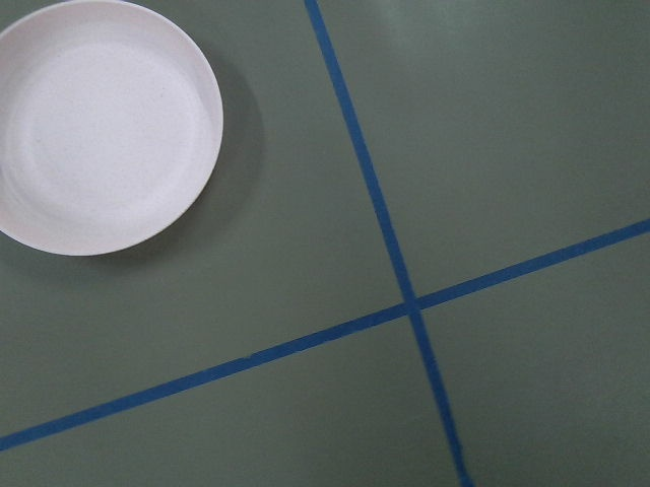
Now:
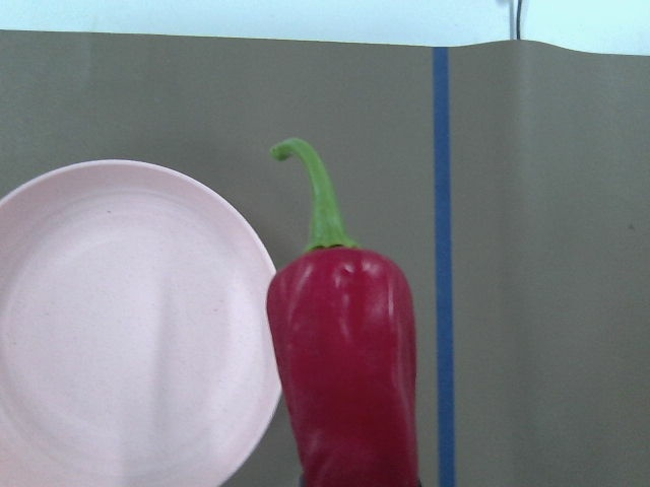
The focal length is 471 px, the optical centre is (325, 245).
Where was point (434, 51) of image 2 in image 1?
out of view
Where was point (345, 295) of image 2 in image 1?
out of view
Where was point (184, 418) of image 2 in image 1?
[37, 153]
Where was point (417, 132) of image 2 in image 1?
out of view
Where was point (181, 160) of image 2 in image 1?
out of view
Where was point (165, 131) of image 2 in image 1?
out of view
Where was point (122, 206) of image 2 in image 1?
out of view
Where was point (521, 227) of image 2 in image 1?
out of view
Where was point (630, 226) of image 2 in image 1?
out of view
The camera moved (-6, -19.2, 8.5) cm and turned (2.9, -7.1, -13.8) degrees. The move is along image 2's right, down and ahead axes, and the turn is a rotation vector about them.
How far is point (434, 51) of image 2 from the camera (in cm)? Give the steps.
In image 1: out of view, so can't triangulate
Estimated depth ≈ 30.7 cm
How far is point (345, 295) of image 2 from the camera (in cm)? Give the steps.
In image 1: out of view, so can't triangulate
Estimated depth ≈ 12.0 cm
